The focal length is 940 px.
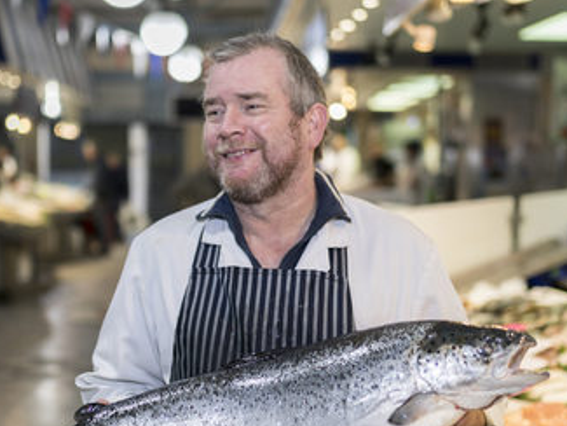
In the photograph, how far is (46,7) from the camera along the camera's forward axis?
51.4ft

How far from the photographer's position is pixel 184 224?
7.81ft

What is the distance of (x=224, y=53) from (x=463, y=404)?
0.96 metres

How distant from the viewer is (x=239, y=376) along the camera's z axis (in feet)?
6.64

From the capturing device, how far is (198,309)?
2.27 meters

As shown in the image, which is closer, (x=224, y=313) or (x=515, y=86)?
(x=224, y=313)

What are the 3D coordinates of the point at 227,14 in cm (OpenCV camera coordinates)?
(-138, -486, 2328)

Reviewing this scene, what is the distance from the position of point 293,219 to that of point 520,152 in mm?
11602

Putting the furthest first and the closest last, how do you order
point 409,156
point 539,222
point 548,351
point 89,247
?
1. point 89,247
2. point 409,156
3. point 539,222
4. point 548,351

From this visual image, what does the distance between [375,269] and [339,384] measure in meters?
0.44

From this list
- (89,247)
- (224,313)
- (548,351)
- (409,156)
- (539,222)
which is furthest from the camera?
(89,247)

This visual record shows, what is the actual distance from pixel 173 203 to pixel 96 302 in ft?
6.76

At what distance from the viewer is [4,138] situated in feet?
79.1

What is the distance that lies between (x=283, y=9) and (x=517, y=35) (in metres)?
4.16

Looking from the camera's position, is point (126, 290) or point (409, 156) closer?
point (126, 290)

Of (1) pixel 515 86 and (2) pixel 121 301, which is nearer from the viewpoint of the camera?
(2) pixel 121 301

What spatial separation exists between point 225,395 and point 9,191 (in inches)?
609

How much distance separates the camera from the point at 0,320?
12.3 m

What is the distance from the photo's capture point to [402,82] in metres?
16.1

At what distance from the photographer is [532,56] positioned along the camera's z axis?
13.6 m

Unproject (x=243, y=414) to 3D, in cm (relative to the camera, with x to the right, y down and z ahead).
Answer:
(-9, 43, 198)

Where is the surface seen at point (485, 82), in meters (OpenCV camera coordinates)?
(3.06, -1.96, 14.42)

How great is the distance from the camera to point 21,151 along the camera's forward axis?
21.6m
